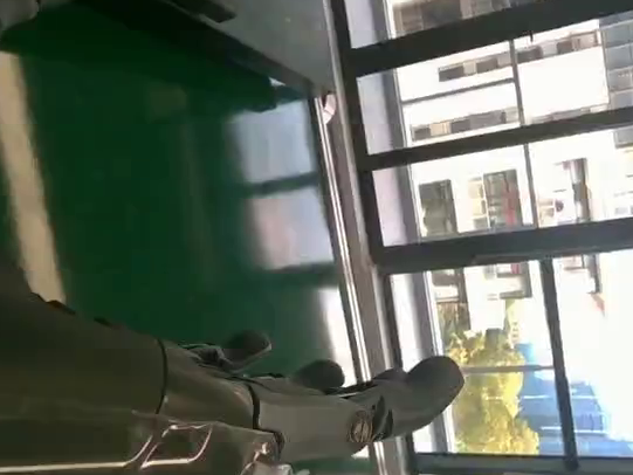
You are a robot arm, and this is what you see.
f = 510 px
Q1. Checking: how far is the surface at <453, 461> from my camera right now?
A1. 2.82 m

Q2. Checking: how far is the surface at <496, 376> from my camera right now?
A2. 2.83 m

Q3. Checking: how far is the surface at <199, 18> from my camera right now?
A3. 0.46 m

Q4. Checking: how far is the surface at <463, 112> from my camera right now?
A4. 2.89 m

Q5. Checking: how far is the surface at <467, 334> from my camera right now?
A5. 2.91 m

Q6. Checking: how far is the surface at <465, 422> from my camera right now?
A6. 2.92 m

